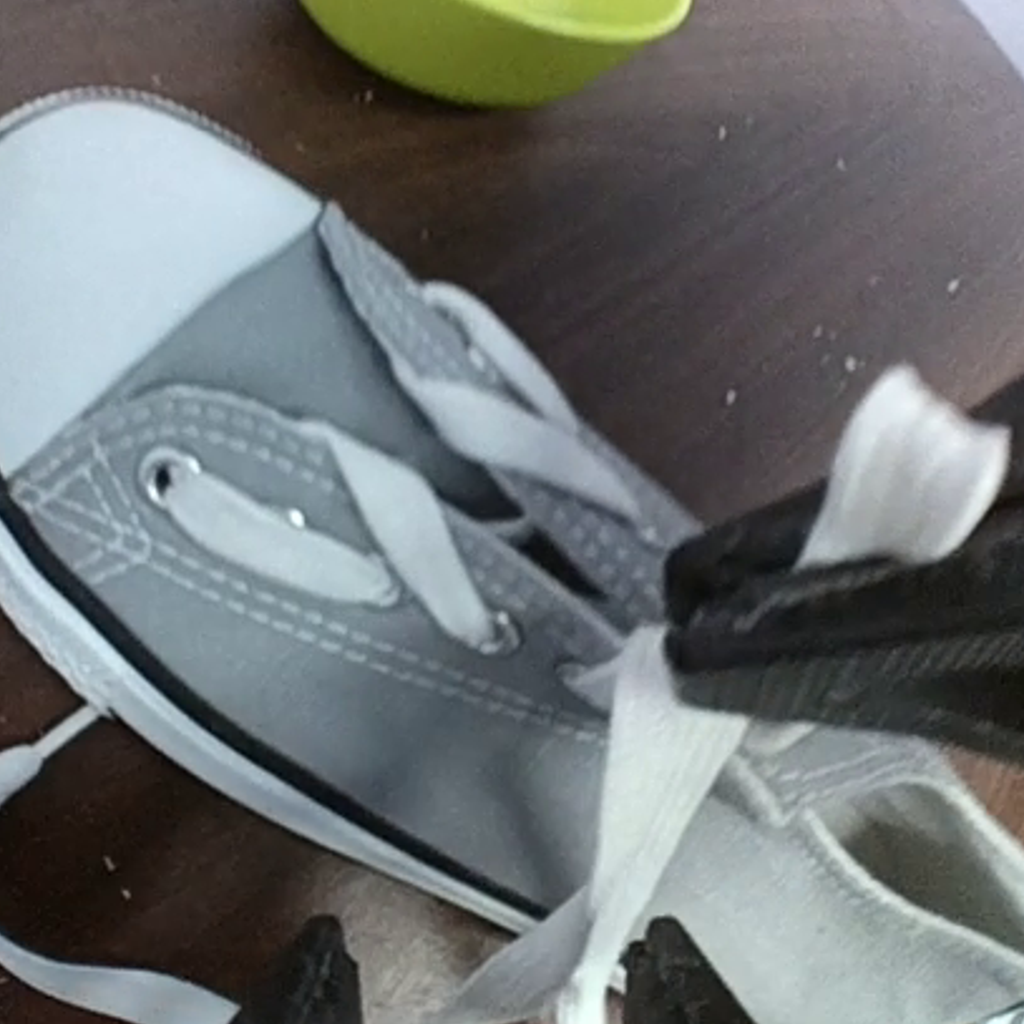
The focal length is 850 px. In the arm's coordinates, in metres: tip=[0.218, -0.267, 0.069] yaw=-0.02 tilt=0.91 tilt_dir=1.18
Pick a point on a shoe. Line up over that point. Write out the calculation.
Shoe: pixel (257, 474)
Going straight down, the gripper lands at: (361, 923)
Offset right in the picture ≈ -0.032 m
Offset up in the picture ≈ 0.059 m
Picture right, in the arm's axes = (cos(yaw), sin(yaw)) = (cos(-0.02), sin(-0.02)) = (1.000, -0.020)
Picture up, in the arm's axes = (-sin(yaw), cos(yaw)) = (0.020, 1.000)
Move = offset right × picture right + offset up × picture up = -0.032 × (1.000, -0.020) + 0.059 × (0.020, 1.000) = (-0.031, 0.060) m
New position = tip + move = (0.218, -0.267) + (-0.031, 0.060) = (0.187, -0.207) m
Distance to move = √((-0.031)² + 0.060²) = 0.068 m
Lined up already (within 0.02 m)? 0.068 ≥ 0.02, so no
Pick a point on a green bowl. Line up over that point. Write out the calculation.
Green bowl: pixel (517, 41)
Going straight down, the gripper lands at: (361, 923)
Offset right in the picture ≈ 0.006 m
Offset up in the picture ≈ 0.172 m
Picture right, in the arm's axes = (cos(yaw), sin(yaw)) = (cos(-0.02), sin(-0.02)) = (1.000, -0.020)
Picture up, in the arm's axes = (-sin(yaw), cos(yaw)) = (0.020, 1.000)
Move = offset right × picture right + offset up × picture up = 0.006 × (1.000, -0.020) + 0.172 × (0.020, 1.000) = (0.009, 0.172) m
New position = tip + move = (0.218, -0.267) + (0.009, 0.172) = (0.227, -0.095) m
Distance to move = √(0.009² + 0.172²) = 0.172 m
Lined up already (within 0.02 m)? 0.172 ≥ 0.02, so no
